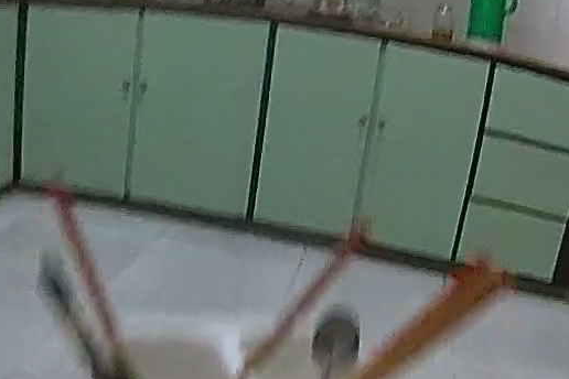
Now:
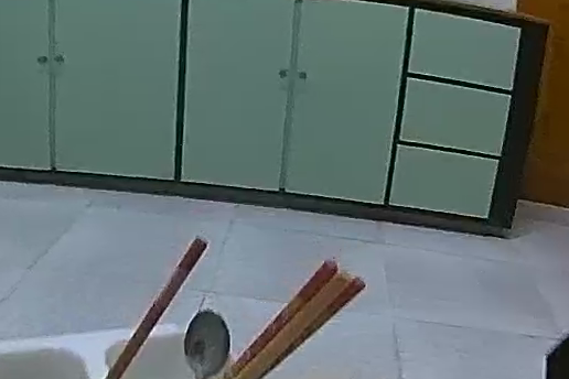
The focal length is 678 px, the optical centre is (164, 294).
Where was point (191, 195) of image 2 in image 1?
[261, 234]
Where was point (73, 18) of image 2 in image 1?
[159, 47]
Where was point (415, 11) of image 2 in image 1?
[496, 67]
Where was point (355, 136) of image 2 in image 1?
[428, 188]
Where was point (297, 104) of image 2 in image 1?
[373, 151]
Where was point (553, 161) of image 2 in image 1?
out of view
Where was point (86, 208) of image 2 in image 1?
[157, 237]
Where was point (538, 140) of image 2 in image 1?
out of view
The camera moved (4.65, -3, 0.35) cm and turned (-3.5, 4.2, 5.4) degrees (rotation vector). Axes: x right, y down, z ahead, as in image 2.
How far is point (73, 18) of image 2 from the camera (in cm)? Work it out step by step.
Match in image 1: (159, 47)
Lens distortion: too large to triangulate
Estimated depth ≈ 217.3 cm
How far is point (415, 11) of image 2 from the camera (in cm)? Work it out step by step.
Match in image 1: (496, 67)
Lens distortion: too large to triangulate
Estimated depth ≈ 191.1 cm
